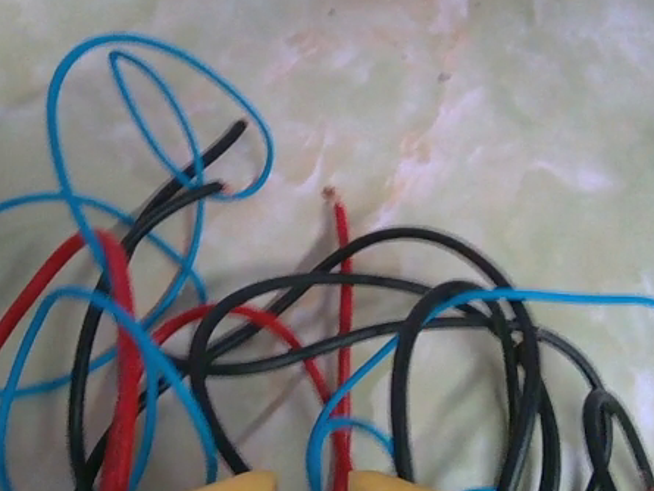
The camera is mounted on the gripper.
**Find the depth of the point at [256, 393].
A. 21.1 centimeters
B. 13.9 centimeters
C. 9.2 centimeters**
B

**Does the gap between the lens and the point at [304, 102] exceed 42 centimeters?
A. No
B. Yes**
A

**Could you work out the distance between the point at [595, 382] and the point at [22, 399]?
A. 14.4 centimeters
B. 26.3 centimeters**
A

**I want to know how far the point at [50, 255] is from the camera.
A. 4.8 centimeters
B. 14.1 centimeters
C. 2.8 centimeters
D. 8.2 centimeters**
B

